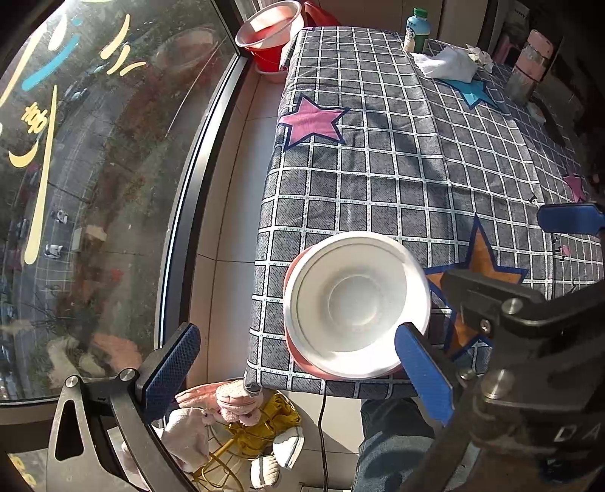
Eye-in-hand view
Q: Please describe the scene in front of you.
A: I'm looking down at a table covered with a dark checked cloth decorated with colourful stars, with a white bowl near its closest edge. A large window is on the left, and some gloves and yellow material lie on the tiled floor below. Black gripper parts with blue pads reach in from the bottom and right of the view.
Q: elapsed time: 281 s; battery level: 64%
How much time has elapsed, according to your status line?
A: 281 seconds
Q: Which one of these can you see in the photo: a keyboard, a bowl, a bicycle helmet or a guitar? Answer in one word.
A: Bowl
Q: depth from camera for the white bowl @ (355,307)
A: Depth: 219 mm.
